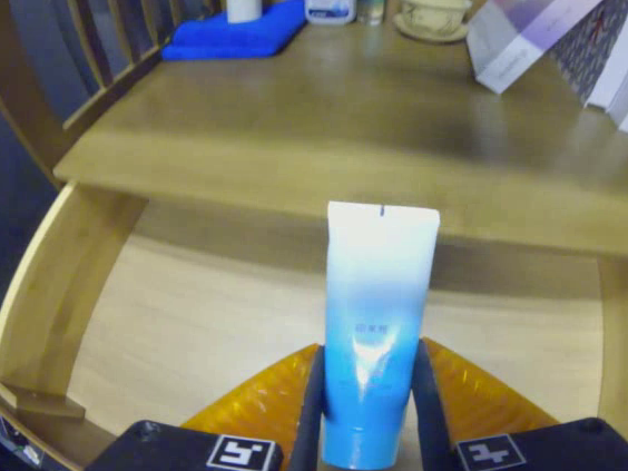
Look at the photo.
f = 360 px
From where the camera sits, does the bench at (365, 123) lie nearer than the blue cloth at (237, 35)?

Yep

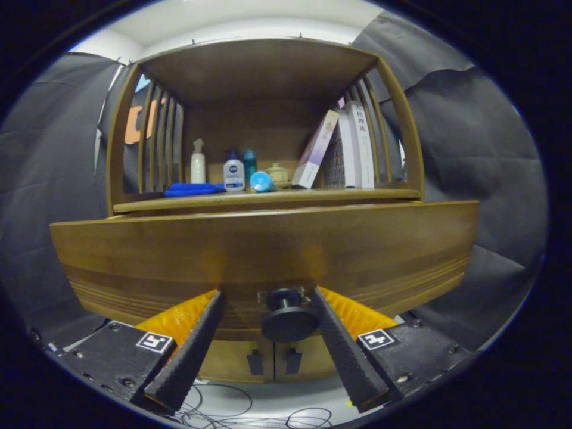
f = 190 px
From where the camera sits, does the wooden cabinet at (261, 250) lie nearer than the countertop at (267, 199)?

Yep

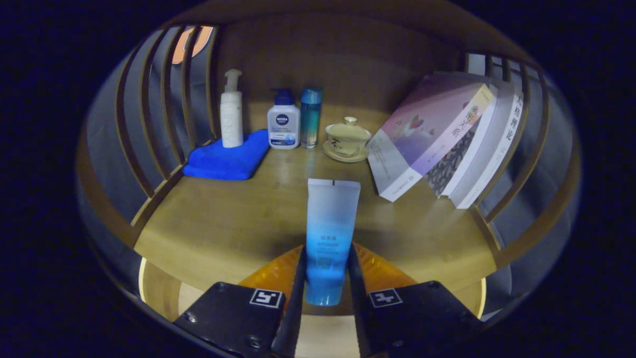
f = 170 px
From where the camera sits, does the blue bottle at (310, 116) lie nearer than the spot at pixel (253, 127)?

Yep

